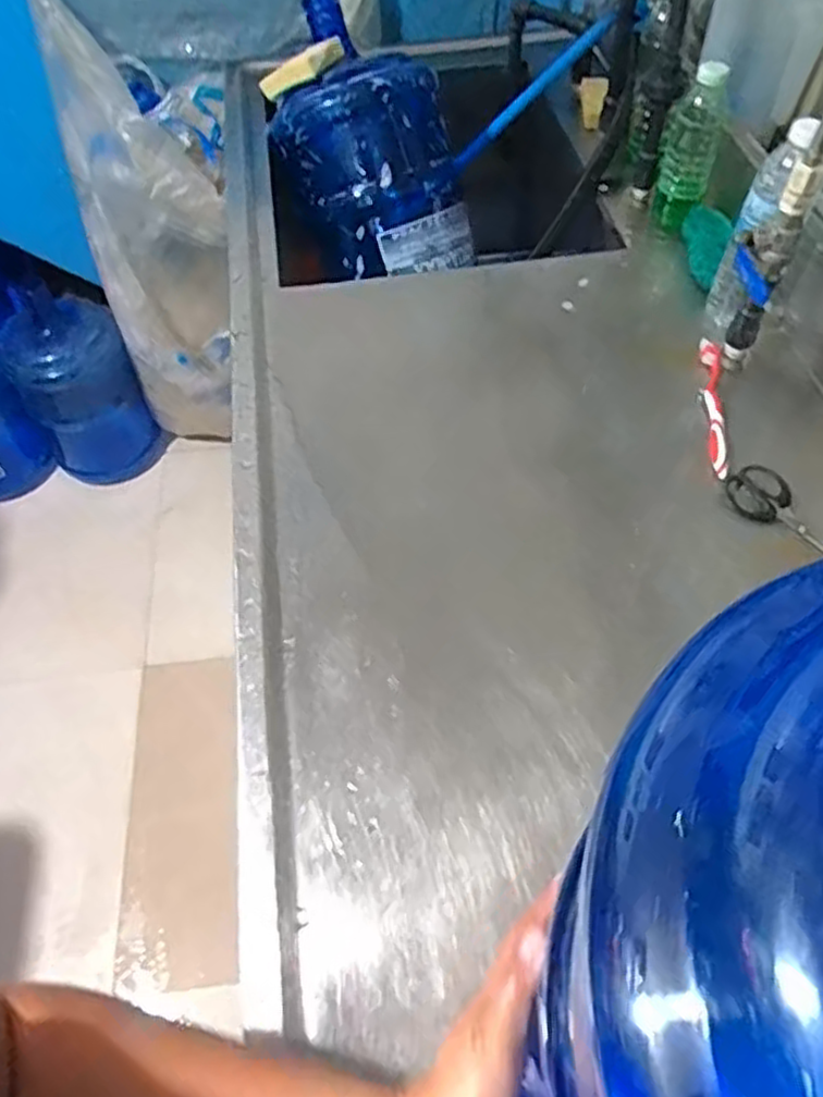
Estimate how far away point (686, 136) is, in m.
0.87
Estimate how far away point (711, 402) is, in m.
0.74
